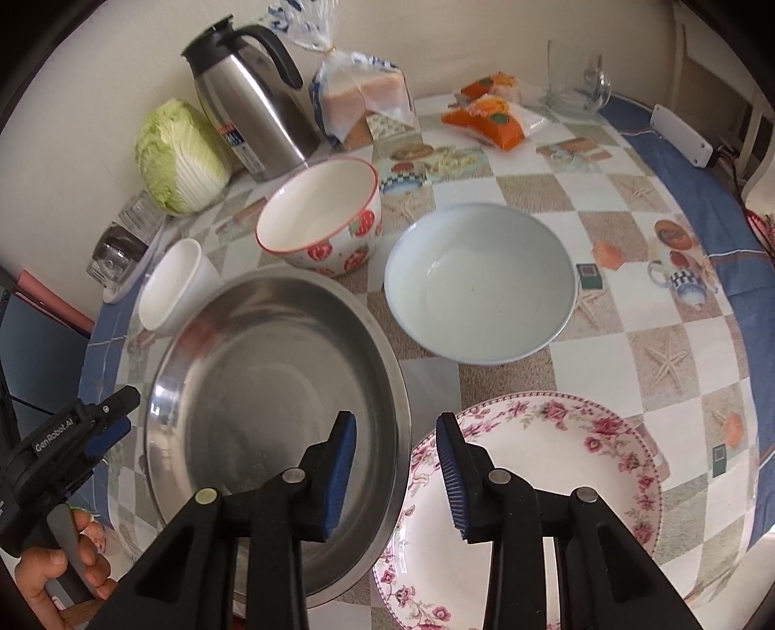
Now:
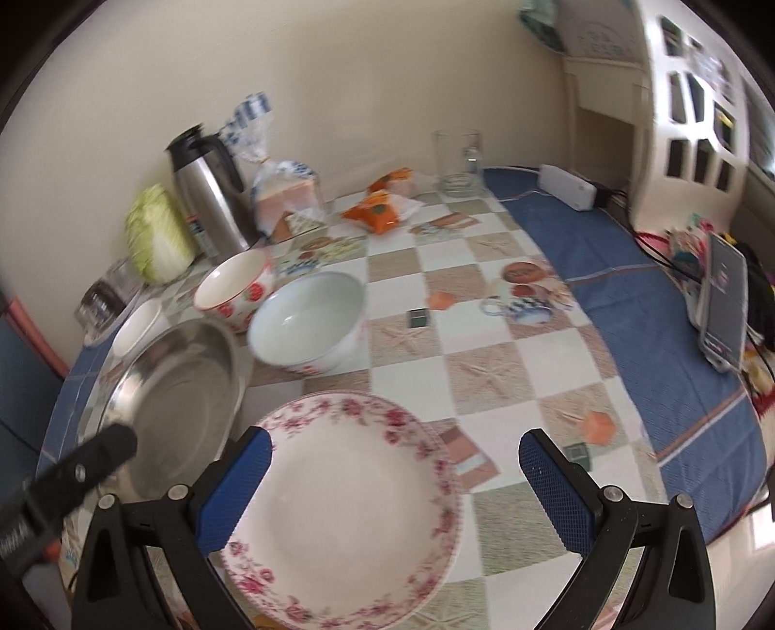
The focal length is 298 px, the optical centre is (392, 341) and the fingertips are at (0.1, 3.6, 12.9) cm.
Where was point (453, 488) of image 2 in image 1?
[658, 505]
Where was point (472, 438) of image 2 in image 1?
[654, 438]
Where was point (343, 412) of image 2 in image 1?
[540, 414]
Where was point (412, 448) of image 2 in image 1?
[615, 458]
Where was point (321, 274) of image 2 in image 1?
[473, 204]
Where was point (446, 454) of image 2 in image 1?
[659, 472]
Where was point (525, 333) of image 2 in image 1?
[689, 316]
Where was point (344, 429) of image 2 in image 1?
[537, 433]
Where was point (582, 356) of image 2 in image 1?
[729, 351]
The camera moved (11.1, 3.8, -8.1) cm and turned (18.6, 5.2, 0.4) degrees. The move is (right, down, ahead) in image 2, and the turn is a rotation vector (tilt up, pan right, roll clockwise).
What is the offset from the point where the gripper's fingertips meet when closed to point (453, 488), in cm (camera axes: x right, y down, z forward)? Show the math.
Same point in image 1: (658, 505)
Lens distortion: too large to triangulate
Depth by eye ~ 15.9 cm
Right of the camera ~ 3.6 cm
Down from the camera ~ 8.7 cm
From the fingertips = (right, down, depth) - fingertips = (3.6, 8.7, 15.9) - (0.1, 3.6, 12.9) = (3.5, 5.1, 3.0) cm
Between the fingers? no
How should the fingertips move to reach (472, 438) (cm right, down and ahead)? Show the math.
Same point in image 1: (654, 438)
Lens distortion: too large to triangulate
Depth by eye ~ 20.5 cm
Right of the camera ~ 5.9 cm
Down from the camera ~ 7.1 cm
From the fingertips = (right, down, depth) - fingertips = (5.9, 7.1, 20.5) - (0.1, 3.6, 12.9) = (5.8, 3.5, 7.6) cm
Between the fingers? no
